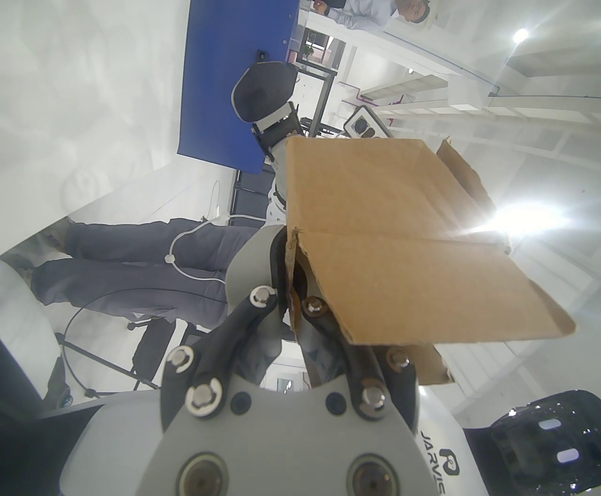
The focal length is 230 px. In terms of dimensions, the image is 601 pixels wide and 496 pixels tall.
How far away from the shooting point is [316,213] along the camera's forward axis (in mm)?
101

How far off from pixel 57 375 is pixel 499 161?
20.315 feet

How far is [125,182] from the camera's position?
34.3 centimetres

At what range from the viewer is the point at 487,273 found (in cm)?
8.8

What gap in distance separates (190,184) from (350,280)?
2.658m

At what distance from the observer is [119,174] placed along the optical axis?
325 millimetres

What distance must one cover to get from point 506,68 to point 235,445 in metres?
6.710

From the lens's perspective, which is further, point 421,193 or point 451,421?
point 451,421

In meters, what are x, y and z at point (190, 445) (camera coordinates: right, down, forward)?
(-0.025, 0.049, 0.053)

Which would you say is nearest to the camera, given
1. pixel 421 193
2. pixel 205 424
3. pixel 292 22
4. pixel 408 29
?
pixel 205 424

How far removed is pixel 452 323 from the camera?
7.5 cm

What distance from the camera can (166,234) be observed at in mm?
884

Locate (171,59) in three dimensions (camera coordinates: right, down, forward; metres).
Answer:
(-0.212, -0.330, 0.374)

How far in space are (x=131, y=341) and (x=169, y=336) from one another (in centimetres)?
53.8

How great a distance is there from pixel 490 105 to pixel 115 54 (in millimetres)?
6066

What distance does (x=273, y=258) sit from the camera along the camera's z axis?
0.382 ft

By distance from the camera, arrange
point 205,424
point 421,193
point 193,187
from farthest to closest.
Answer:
point 193,187 > point 421,193 > point 205,424

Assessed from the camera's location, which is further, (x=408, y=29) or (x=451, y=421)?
(x=408, y=29)

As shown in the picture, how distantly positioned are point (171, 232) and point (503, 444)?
1091 mm

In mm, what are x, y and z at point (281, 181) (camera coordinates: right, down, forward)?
(-12, -79, 268)

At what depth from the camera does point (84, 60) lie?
8.34 inches

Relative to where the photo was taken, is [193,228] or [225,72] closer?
[225,72]

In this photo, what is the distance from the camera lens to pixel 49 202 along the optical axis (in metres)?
0.220
